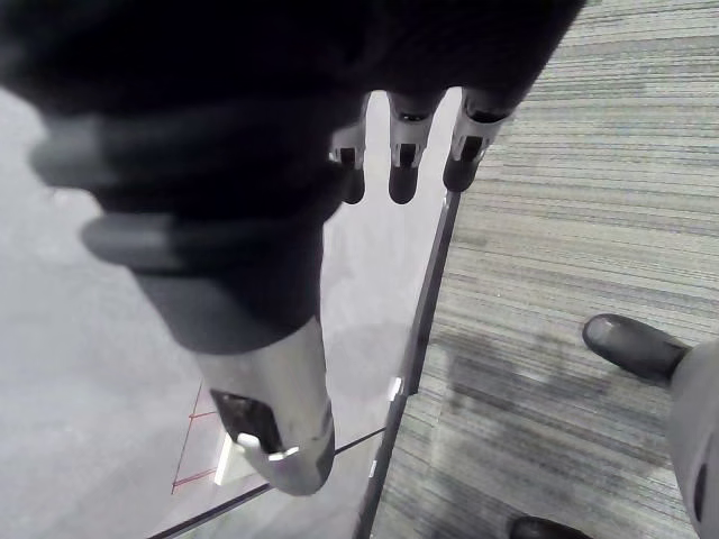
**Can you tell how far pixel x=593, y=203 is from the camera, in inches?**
22.9

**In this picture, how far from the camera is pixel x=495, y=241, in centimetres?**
65.3

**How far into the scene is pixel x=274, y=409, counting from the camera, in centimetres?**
6.8

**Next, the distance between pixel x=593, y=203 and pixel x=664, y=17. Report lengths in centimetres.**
35.5

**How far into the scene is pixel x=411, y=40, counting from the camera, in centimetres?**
4.6

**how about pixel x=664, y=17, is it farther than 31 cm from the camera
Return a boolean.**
true

